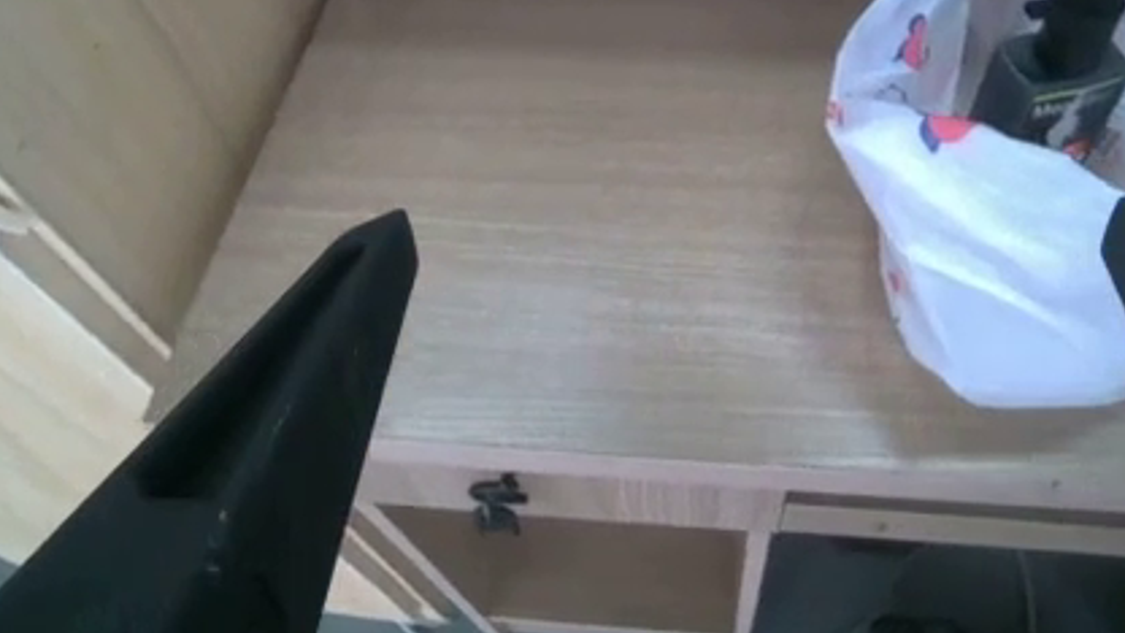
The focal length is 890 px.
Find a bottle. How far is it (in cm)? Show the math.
Location: (1061, 68)
Opposite edges: (1013, 37), (1120, 90)
Apparent size = sqrt((1120 - 1013)**2 + (90 - 37)**2) = 119 px
True size ~ 5.5 cm
Depth = focal length * true size / apparent size = 890 * 5.5 / 119 = 41.1 cm
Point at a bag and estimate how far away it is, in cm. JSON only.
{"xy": [988, 204], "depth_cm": 36.4}
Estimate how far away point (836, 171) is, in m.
0.50
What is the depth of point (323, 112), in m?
0.53
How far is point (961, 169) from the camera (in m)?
0.37
